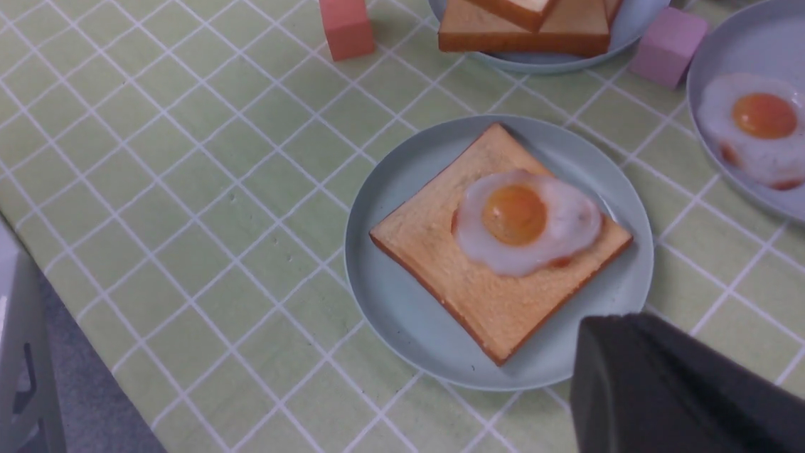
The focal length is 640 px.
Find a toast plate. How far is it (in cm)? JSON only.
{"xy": [417, 329], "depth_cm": 39.7}
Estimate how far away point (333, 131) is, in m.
0.48
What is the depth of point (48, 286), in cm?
47.8
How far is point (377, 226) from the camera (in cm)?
41.6
